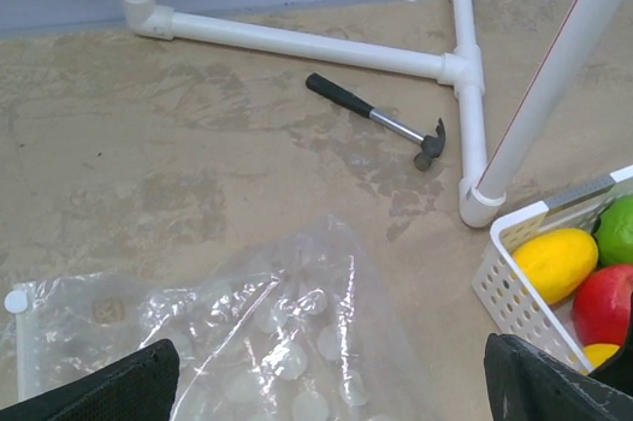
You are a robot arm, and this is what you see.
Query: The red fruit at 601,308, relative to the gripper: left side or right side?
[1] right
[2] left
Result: 1
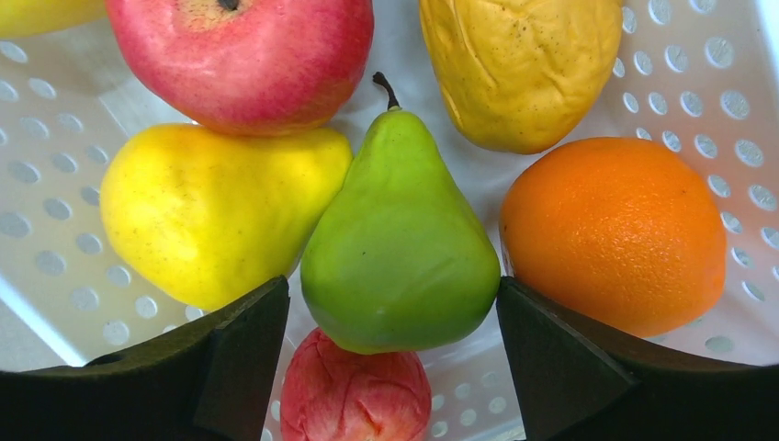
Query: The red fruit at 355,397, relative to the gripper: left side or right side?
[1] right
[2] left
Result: 2
